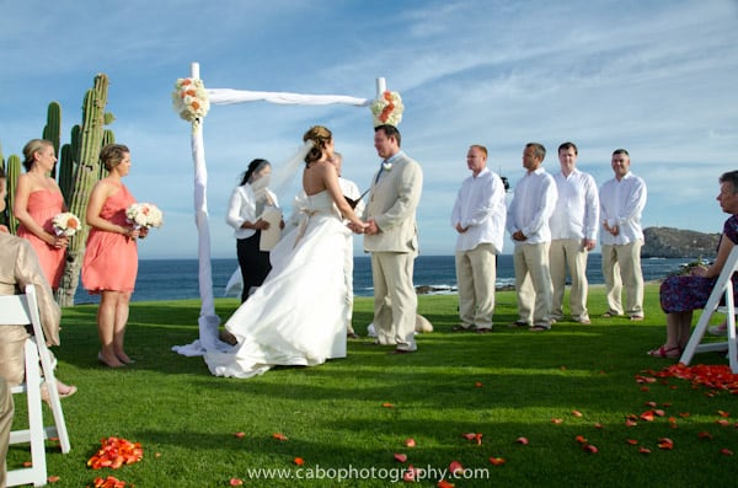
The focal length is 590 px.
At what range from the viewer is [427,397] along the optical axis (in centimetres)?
438

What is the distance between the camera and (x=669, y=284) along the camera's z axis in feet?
18.0

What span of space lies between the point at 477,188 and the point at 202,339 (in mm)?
3943

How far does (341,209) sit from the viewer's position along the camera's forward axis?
6012 mm

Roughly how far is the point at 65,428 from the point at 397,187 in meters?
3.76

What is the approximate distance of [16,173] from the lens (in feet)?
52.5

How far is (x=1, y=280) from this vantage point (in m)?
3.39

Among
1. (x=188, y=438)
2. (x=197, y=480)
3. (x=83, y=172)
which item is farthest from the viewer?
(x=83, y=172)

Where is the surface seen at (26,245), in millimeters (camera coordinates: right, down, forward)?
(-1988, 7, 3453)

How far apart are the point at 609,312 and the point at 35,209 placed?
7.65 meters

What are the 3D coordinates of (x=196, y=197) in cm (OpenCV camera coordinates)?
(-208, -56, 718)

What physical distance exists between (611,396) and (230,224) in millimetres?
4697

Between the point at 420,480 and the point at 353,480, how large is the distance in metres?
0.33

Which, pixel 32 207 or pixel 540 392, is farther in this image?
pixel 32 207

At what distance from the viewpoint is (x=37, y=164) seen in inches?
223

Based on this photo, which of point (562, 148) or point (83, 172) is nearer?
point (562, 148)

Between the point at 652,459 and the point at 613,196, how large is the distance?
647 cm

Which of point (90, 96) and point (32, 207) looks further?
point (90, 96)

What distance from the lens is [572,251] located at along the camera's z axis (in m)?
8.33

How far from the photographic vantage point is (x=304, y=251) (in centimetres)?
582

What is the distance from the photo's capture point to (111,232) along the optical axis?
5.85 m

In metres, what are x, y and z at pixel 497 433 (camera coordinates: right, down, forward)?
(0.76, 1.13, 3.53)

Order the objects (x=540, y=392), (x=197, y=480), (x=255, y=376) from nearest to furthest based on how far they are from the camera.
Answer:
(x=197, y=480) < (x=540, y=392) < (x=255, y=376)
